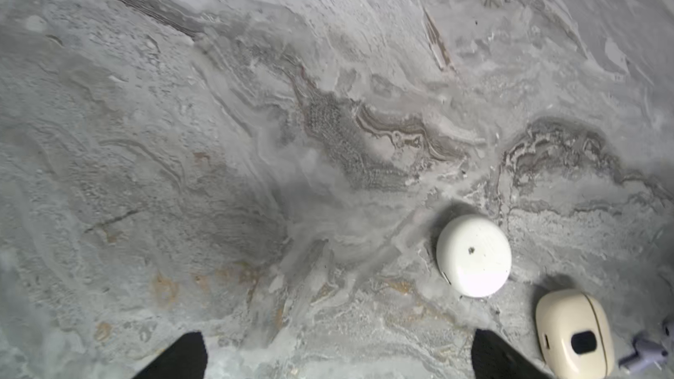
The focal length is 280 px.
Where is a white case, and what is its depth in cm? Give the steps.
Pixel: (473, 256)
Edges: (445, 277), (504, 233)
Size in pixels = sqrt((504 - 445)**2 + (277 - 233)**2) = 74 px
Actual size ~ 4.9 cm
Depth = focal length * actual size / size in pixels = 280 * 4.9 / 74 = 18.5 cm
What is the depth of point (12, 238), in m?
0.15
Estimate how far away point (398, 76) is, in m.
0.21
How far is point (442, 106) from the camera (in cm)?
21.4
